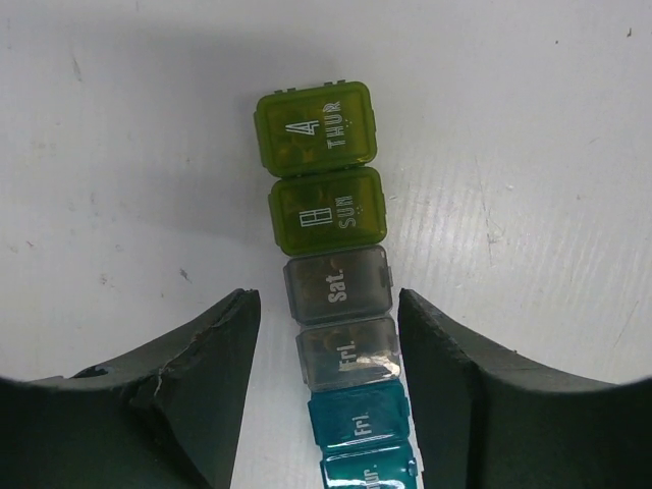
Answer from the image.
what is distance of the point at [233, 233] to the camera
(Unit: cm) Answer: Somewhere near 17.0cm.
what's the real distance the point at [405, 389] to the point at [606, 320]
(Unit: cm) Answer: It comes to 10.0cm.
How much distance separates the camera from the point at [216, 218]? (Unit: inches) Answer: It's roughly 6.6in from the lens.
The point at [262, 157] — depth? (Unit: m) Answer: The camera is 0.142m from the point at [262, 157].
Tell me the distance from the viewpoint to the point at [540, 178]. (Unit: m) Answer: Somewhere near 0.170m.
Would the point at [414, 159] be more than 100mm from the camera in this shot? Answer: Yes.
